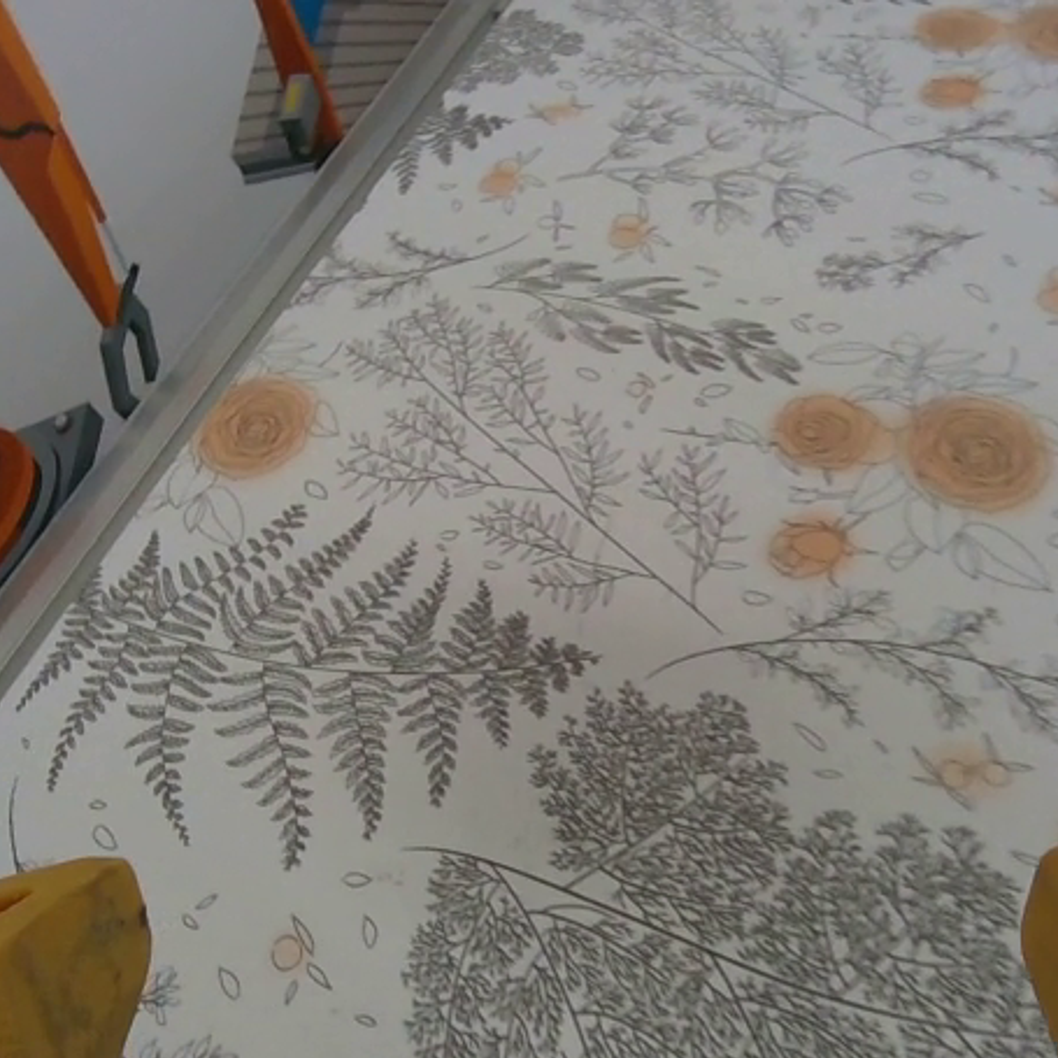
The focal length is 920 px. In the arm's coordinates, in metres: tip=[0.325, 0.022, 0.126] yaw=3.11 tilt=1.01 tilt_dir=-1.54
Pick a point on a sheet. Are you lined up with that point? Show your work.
Sheet: at (747, 517)
Where the gripper would land if lowered straight down: (645, 1022)
Error right in the image ≈ 0.034 m
Error up in the image ≈ 0.125 m
Image right, in the arm's axes = (cos(yaw), sin(yaw)) = (cos(3.11), sin(3.11)) = (-1.000, 0.032)
Image up, in the arm's axes = (-sin(yaw), cos(yaw)) = (-0.032, -1.000)
Move = error right * image right + error up * image up = 0.034 * (-1.000, 0.032) + 0.125 * (-0.032, -1.000) = (-0.038, -0.124) m
Target = tip + move = (0.325, 0.022) + (-0.038, -0.124) = (0.287, -0.102) m
Length of the move = sqrt((-0.038)^2 + (-0.124)^2) = 0.130 m
Lined up (within 0.02 m)? 0.130 >= 0.02, so no
